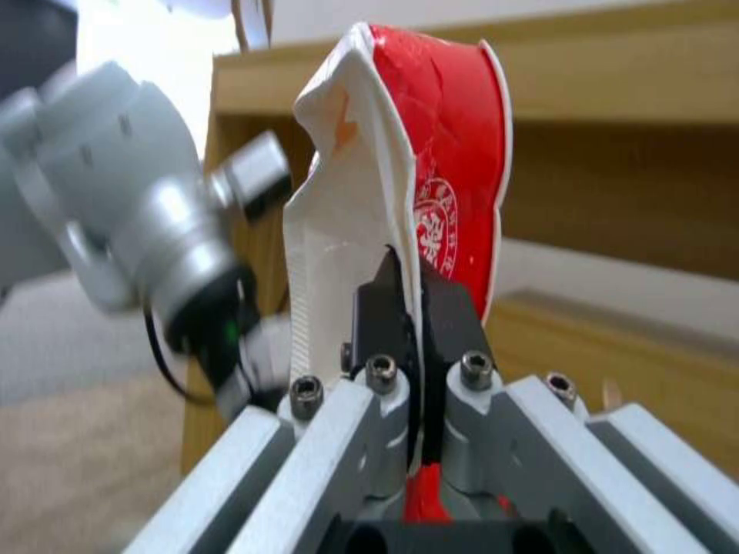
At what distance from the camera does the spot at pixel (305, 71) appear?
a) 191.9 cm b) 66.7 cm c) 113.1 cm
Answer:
b) 66.7 cm
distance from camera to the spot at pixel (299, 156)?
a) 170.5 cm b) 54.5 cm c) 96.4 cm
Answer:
c) 96.4 cm
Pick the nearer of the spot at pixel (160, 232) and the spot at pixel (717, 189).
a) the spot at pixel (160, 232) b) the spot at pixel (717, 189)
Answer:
a) the spot at pixel (160, 232)
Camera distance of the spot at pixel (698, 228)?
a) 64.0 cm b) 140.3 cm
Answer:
a) 64.0 cm
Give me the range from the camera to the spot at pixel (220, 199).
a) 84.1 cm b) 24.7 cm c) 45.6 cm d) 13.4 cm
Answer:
b) 24.7 cm
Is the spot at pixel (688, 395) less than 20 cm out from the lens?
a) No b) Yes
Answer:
a) No
